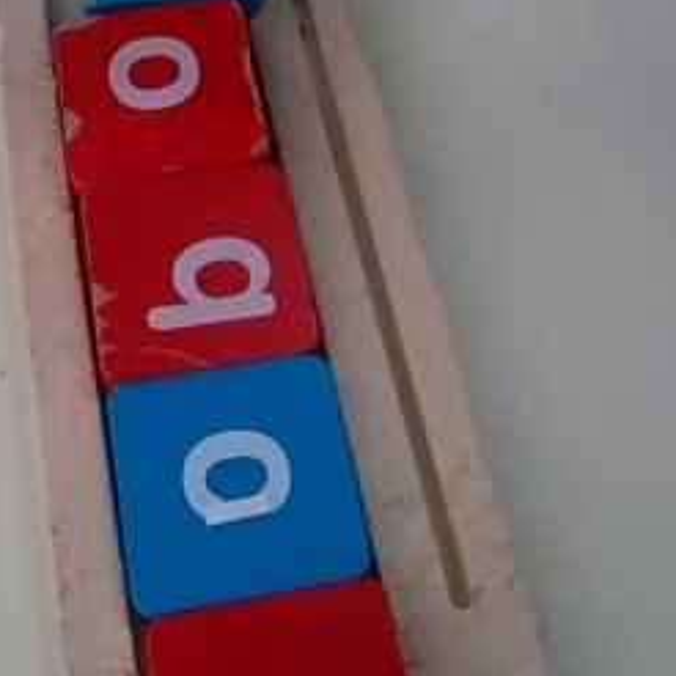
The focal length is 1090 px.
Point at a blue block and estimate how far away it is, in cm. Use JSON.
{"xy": [234, 468], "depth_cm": 14.4}
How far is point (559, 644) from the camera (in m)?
0.142
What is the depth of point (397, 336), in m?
0.159
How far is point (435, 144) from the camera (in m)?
0.177
